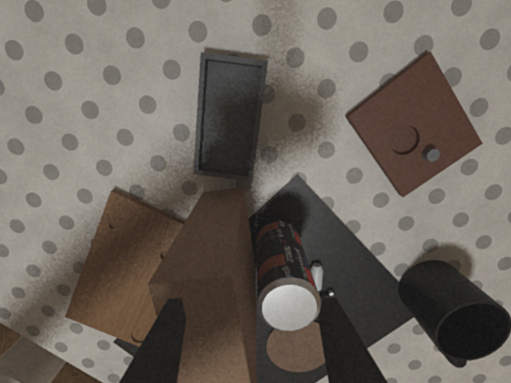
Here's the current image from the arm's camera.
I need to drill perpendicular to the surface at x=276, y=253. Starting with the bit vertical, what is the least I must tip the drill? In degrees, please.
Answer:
90
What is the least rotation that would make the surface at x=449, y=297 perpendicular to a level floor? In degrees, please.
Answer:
0
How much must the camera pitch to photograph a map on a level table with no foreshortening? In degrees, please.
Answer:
16
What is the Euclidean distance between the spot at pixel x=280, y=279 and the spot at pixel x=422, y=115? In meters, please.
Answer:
0.230
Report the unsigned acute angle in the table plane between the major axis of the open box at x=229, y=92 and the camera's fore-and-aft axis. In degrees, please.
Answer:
8
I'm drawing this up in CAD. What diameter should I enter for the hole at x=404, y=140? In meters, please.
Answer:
0.031
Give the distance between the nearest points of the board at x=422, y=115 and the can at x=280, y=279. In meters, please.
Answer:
0.119
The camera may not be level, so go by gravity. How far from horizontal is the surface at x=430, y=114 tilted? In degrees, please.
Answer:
0
